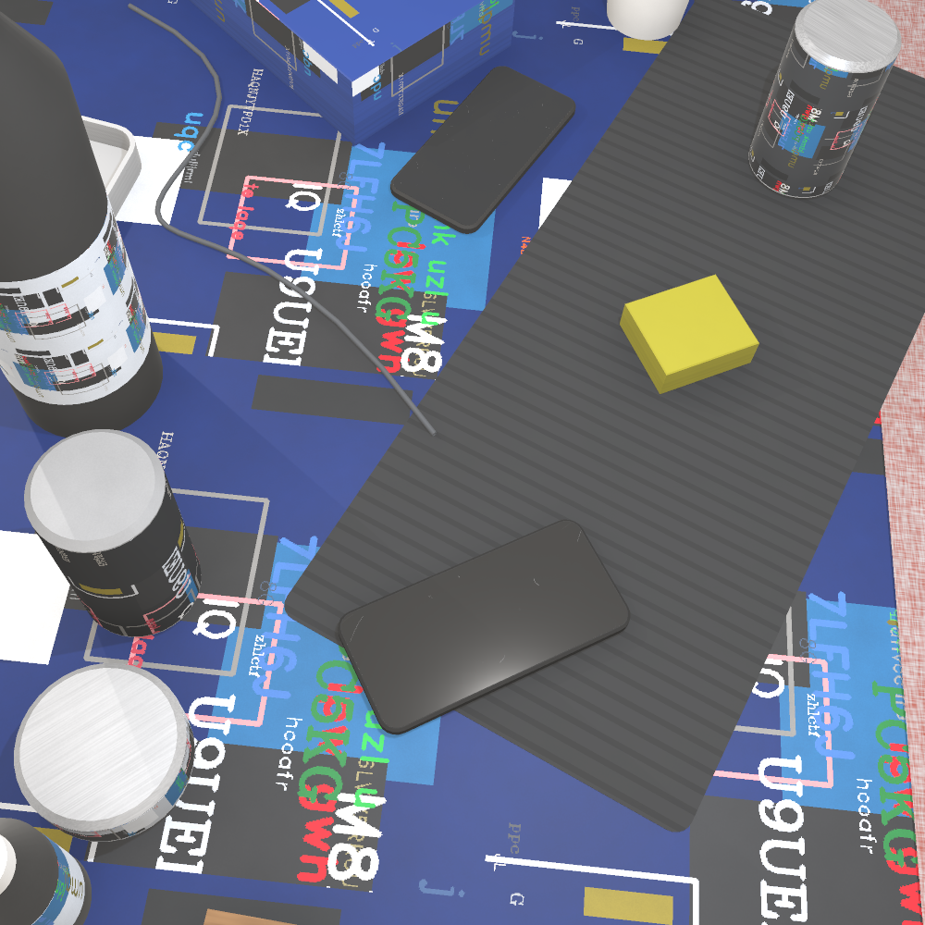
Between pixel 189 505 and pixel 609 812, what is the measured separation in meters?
0.294

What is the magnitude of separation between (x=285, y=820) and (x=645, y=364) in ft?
1.147

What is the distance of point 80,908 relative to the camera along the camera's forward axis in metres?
0.572

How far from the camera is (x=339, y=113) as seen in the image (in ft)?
2.690

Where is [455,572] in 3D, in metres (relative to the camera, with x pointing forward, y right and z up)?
(0.673, -0.004, -0.062)

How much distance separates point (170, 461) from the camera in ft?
2.324

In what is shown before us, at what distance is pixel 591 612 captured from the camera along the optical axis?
664mm

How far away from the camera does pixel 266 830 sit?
60.9 centimetres

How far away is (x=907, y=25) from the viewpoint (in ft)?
6.425

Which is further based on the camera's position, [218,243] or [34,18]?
[34,18]

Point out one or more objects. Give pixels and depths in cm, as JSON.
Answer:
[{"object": "box", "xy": [688, 333], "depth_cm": 73.9}, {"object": "phone", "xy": [481, 625], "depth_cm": 65.8}]

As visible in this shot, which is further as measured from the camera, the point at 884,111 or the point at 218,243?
the point at 884,111

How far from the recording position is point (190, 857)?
0.601 meters

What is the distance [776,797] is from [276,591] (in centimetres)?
29.4

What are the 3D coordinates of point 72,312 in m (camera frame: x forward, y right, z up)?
(0.611, -0.200, 0.077)

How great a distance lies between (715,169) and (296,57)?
30.1 cm

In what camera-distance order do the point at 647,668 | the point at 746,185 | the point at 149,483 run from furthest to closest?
the point at 746,185 > the point at 647,668 > the point at 149,483

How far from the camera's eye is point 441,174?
2.665 ft
